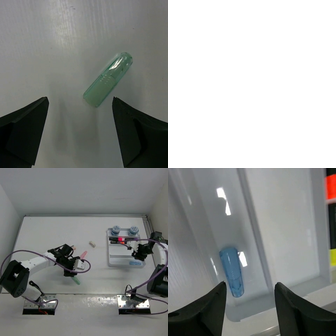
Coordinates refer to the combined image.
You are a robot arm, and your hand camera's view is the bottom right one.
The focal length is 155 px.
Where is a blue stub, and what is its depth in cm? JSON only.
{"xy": [232, 271], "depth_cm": 23.4}
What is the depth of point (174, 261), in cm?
22.6
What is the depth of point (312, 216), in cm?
24.9
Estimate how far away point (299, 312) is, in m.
0.079
